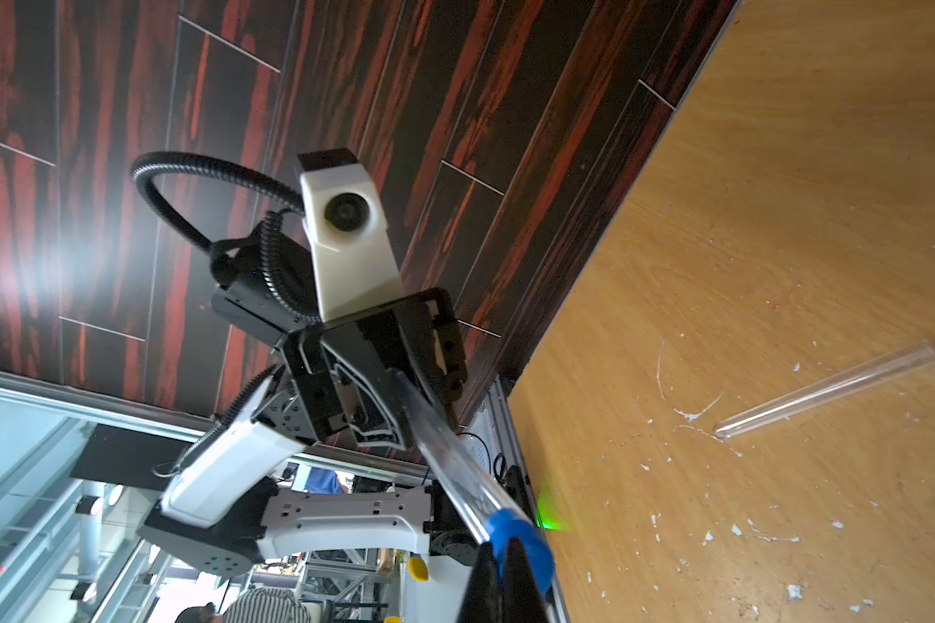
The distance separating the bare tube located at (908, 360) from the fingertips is 31cm.
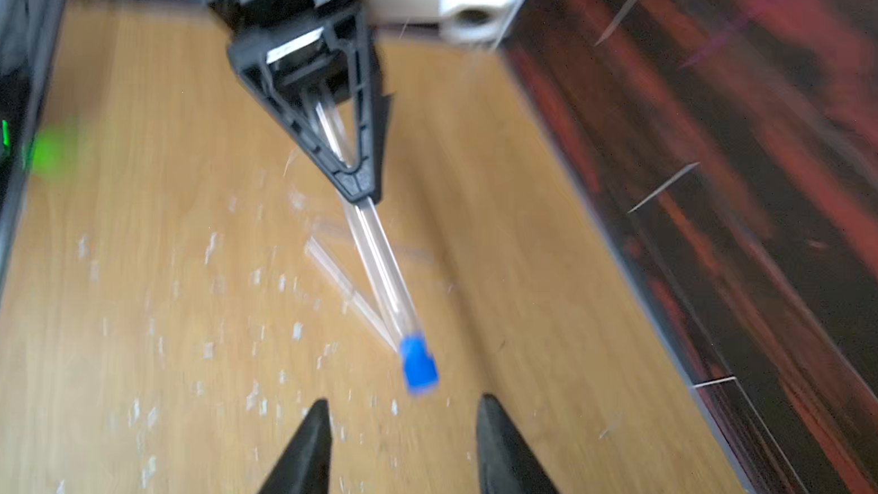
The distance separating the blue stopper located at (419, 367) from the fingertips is 8cm.
